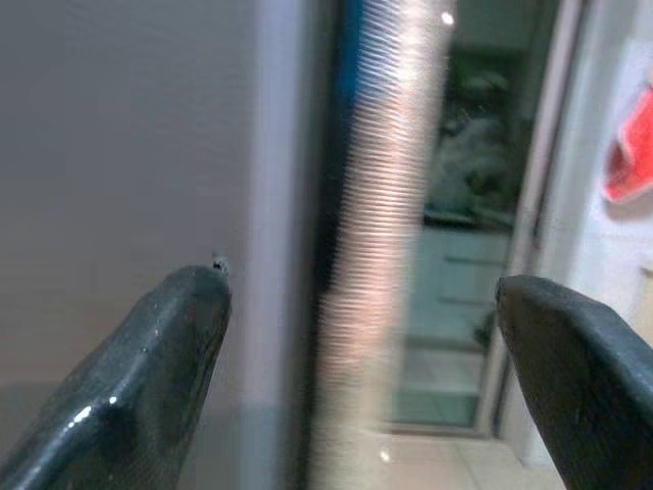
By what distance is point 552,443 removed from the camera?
7.5cm

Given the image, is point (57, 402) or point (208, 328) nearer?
point (57, 402)

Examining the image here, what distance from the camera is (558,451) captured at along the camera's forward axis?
0.073 meters

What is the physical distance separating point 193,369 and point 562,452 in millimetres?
66

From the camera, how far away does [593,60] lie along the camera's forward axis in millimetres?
1102

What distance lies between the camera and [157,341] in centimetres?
6.6

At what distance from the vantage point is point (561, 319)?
2.90 inches

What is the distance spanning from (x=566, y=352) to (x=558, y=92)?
51.62 inches

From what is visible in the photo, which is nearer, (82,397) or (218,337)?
(82,397)

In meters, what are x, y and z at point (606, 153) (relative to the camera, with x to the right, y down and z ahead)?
(0.725, -0.242, 1.079)

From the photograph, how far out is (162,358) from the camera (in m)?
0.066

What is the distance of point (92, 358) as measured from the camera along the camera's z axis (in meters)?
0.063

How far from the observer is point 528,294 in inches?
3.37

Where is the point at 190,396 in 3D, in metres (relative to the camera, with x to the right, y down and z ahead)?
(-0.025, 0.027, 0.074)

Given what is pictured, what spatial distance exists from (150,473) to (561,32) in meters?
1.393

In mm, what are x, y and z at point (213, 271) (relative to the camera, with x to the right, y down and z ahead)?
(-25, 5, 91)

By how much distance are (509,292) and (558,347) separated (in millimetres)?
21

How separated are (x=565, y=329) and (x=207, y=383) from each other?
6.8 cm

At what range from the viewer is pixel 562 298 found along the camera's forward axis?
7.8cm

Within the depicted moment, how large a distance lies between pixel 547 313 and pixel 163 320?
0.069m

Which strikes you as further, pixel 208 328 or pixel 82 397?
pixel 208 328
